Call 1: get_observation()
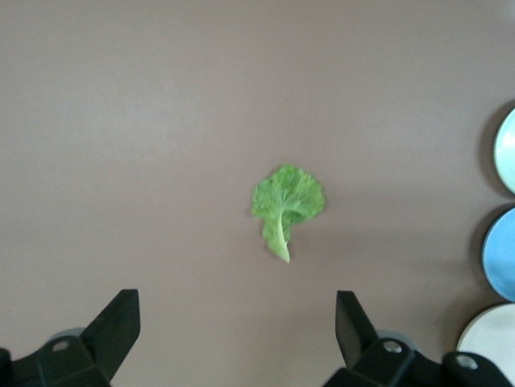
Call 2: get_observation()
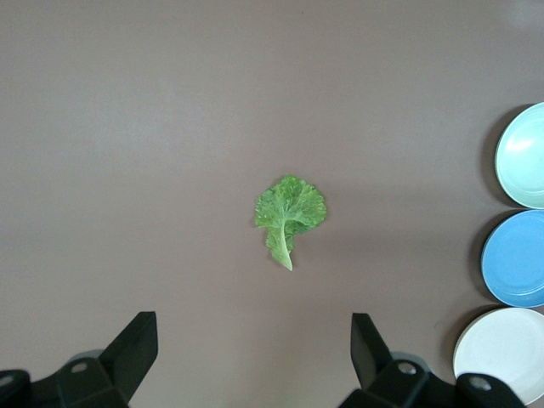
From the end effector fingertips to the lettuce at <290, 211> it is 449 millimeters.
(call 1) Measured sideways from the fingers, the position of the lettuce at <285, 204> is 58 millimeters right.
